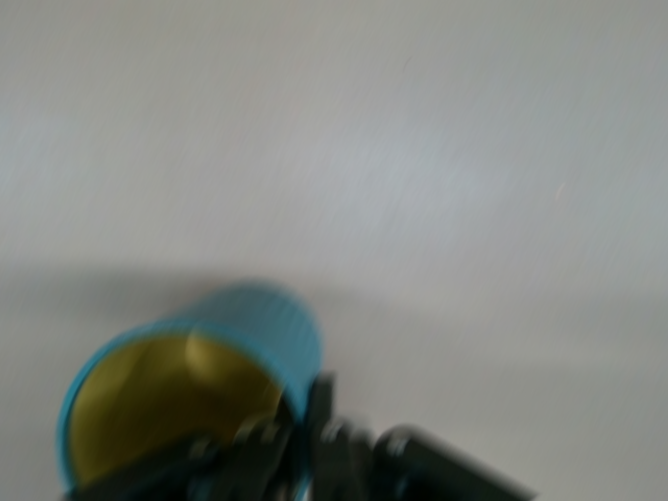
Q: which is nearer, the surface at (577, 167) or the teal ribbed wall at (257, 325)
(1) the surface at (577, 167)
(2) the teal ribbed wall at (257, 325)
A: 2
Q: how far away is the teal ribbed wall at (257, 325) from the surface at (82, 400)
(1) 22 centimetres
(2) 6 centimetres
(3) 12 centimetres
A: 2
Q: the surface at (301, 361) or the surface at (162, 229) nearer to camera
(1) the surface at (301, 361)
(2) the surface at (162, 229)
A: 1
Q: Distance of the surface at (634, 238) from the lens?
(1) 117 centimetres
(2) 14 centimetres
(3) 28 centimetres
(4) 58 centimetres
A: 3
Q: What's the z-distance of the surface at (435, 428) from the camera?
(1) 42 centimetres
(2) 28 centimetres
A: 2
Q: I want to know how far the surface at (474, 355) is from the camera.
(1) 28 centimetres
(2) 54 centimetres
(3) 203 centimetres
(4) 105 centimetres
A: 1
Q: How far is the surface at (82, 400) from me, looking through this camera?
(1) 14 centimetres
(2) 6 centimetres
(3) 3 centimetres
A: 1
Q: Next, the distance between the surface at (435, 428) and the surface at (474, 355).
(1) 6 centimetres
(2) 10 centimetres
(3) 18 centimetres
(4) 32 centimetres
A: 1
